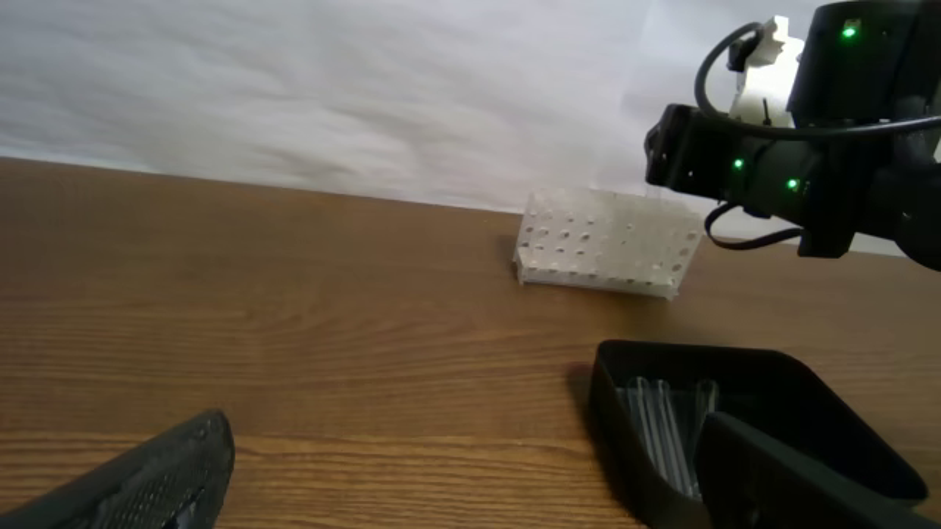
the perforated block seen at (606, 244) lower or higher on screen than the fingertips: higher
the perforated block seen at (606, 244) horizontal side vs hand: right
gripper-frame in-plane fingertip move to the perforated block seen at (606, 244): 12.6 cm right / 12.7 cm down
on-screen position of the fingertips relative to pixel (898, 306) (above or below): below
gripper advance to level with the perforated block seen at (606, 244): 38.8 cm
